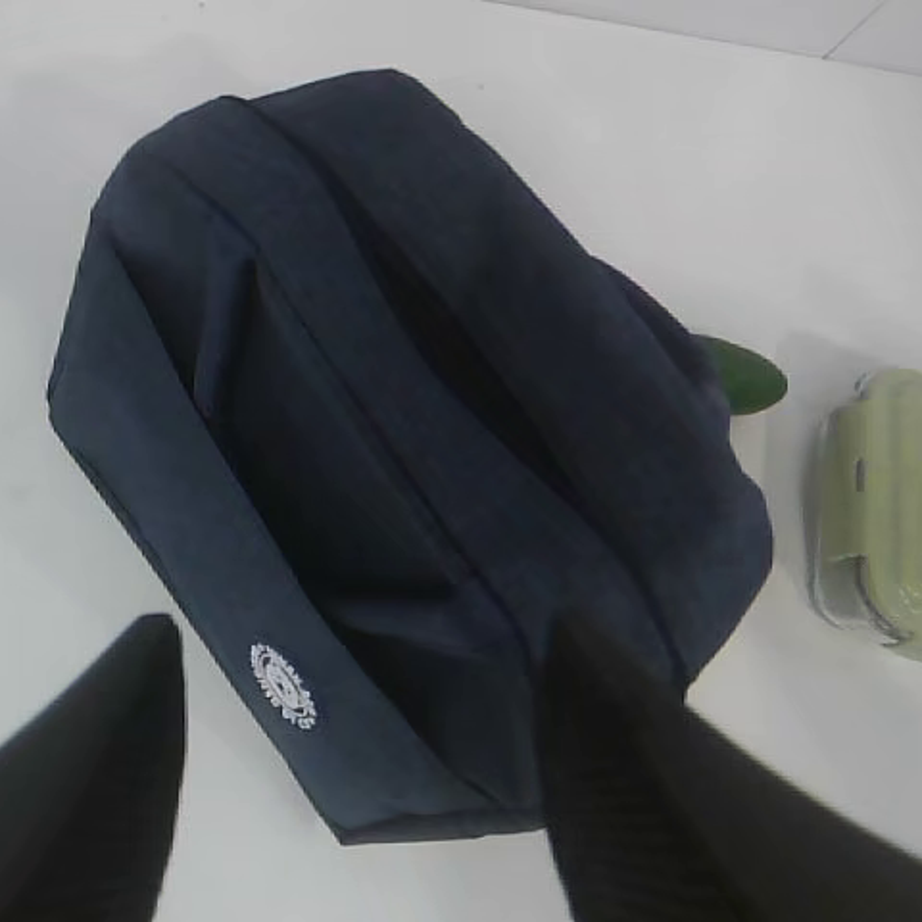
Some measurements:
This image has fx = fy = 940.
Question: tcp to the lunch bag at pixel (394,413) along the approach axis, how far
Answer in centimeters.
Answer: 11.2 cm

